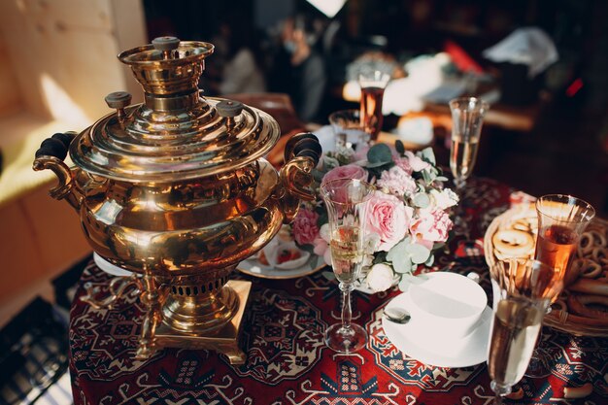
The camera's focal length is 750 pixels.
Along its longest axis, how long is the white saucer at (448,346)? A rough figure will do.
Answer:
around 123 millimeters
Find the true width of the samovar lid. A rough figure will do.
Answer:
About 221 millimeters, judging by the image.
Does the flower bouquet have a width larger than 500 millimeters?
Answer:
Nope
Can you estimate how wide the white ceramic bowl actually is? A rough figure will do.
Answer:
The white ceramic bowl: about 97 millimeters.
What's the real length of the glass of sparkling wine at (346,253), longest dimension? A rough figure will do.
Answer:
Best guess, 201 millimeters.
